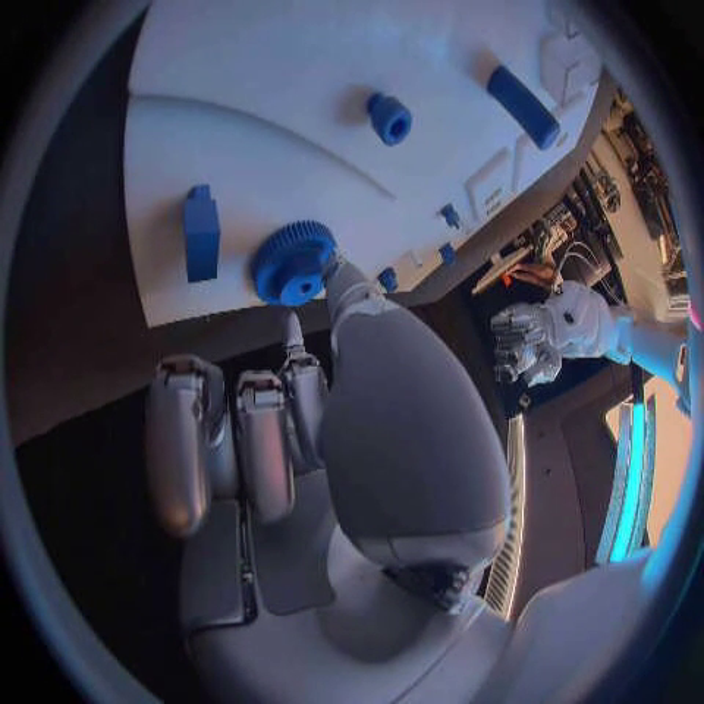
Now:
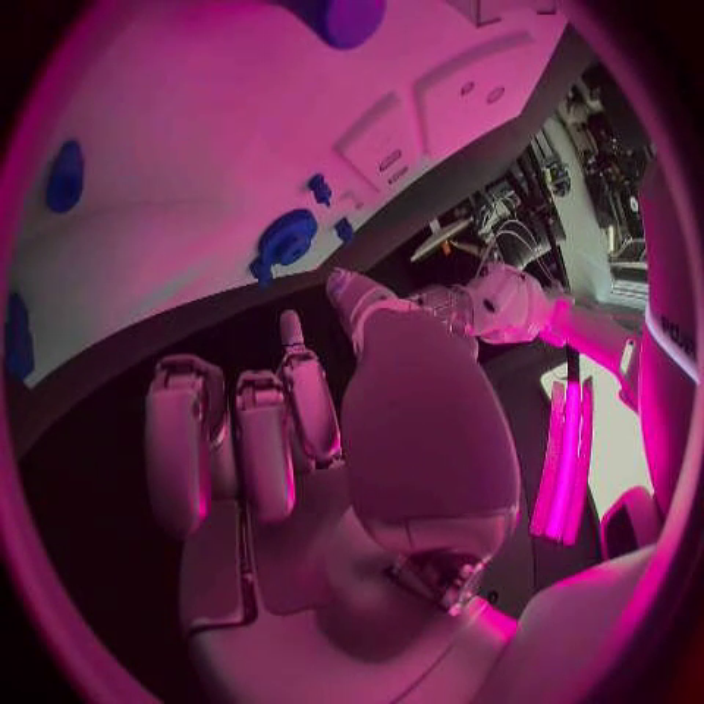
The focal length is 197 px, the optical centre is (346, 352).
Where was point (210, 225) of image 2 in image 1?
[380, 226]
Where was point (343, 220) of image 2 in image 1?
[447, 245]
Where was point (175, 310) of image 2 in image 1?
[309, 302]
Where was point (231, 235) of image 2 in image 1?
[384, 240]
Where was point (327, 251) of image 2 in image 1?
[423, 274]
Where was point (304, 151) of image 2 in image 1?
[451, 184]
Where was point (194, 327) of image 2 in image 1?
[308, 328]
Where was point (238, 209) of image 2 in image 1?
[400, 218]
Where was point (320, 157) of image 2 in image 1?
[456, 190]
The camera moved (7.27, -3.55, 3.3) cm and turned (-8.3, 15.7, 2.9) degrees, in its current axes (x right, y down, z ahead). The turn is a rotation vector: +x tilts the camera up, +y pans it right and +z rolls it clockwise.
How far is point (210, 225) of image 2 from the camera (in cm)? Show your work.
Match in image 1: (380, 226)
Lens distortion: too large to triangulate
Estimated depth ≈ 10.0 cm
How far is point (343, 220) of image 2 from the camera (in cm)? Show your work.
Match in image 1: (447, 245)
Lens distortion: too large to triangulate
Estimated depth ≈ 22.2 cm
